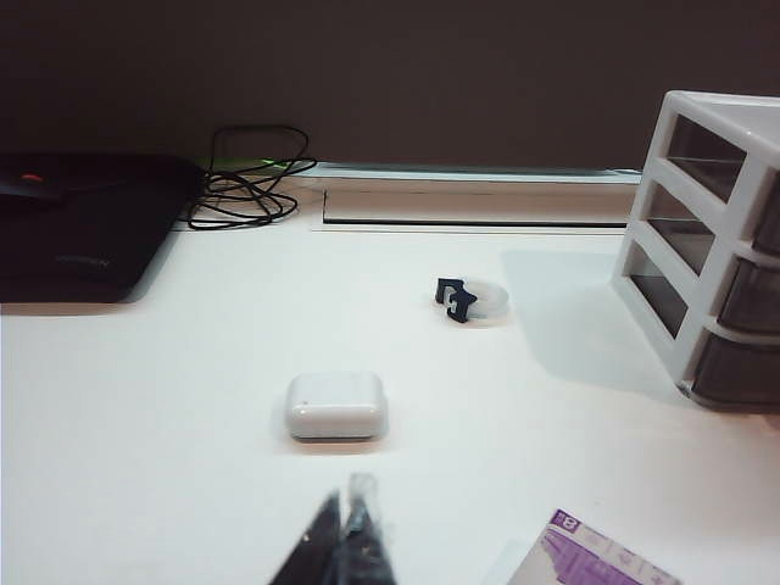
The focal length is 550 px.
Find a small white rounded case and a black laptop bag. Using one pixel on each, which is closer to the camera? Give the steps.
Small white rounded case: pixel (336, 405), depth ~ 30.5 cm
Black laptop bag: pixel (79, 226), depth ~ 46.5 cm
Depths: 30.5 < 46.5
Closer: small white rounded case
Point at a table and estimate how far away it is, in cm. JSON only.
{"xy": [159, 463], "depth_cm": 28.5}
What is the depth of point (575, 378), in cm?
36.2
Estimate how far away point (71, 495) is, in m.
0.266
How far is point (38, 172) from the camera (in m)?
0.553
